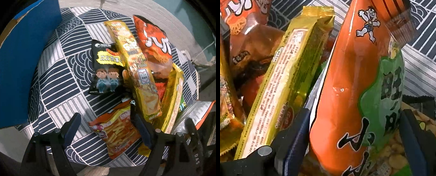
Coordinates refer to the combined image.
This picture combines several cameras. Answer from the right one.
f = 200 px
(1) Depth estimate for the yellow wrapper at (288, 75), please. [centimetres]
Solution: 16 centimetres.
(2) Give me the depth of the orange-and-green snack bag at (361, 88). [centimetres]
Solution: Maybe 9 centimetres.
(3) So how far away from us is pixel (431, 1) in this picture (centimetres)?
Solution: 24 centimetres or so.
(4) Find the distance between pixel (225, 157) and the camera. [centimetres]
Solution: 17 centimetres or so.
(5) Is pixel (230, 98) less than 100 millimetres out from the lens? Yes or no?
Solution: no
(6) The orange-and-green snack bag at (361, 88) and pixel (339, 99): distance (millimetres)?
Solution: Just about 12 millimetres.
